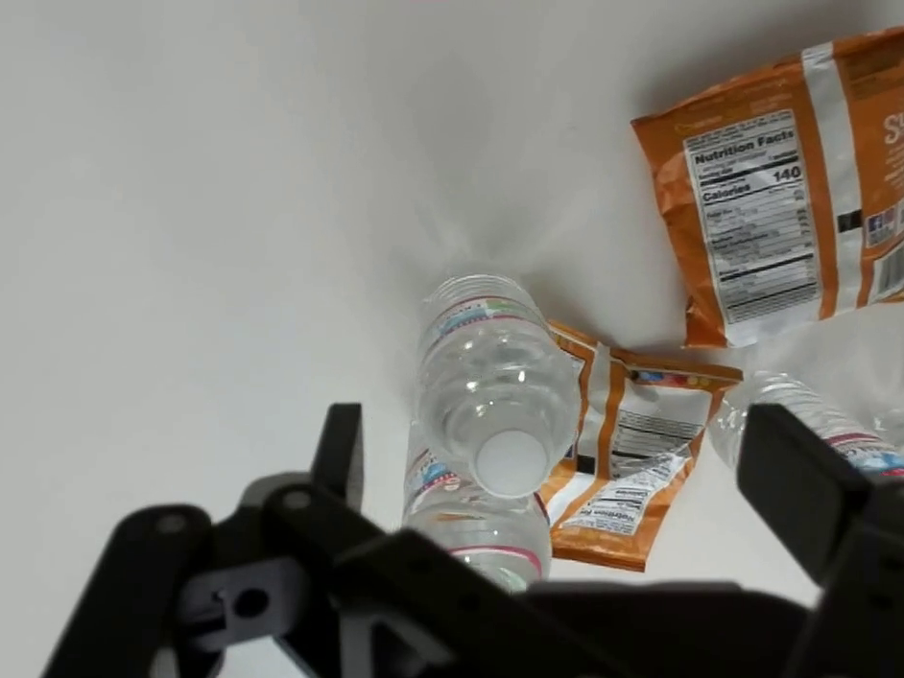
Suppose I mirror this picture across its horizontal axis. Would the packet at (778, 150) then appear on the left or right? Answer: right
Which would take more copies to span the length of a table: the packet at (778, 150) or the white cap at (510, 466)? Answer: the white cap
If the camera were focused on the bottle at (497, 406), would switching to the packet at (778, 150) mean focusing nearer? Answer: no
With image rows numbered from the top starting at zero, is the row number of the packet at (778, 150) larger than that of the white cap at (510, 466)? Answer: no
On a crowded shelf, which would be easier to squeeze into a gap, the packet at (778, 150) or the white cap at (510, 466)? Answer: the white cap
If the packet at (778, 150) and the white cap at (510, 466) were both pushed rightward across the camera's view, which of the white cap at (510, 466) or the packet at (778, 150) would be in the lead? Answer: the packet
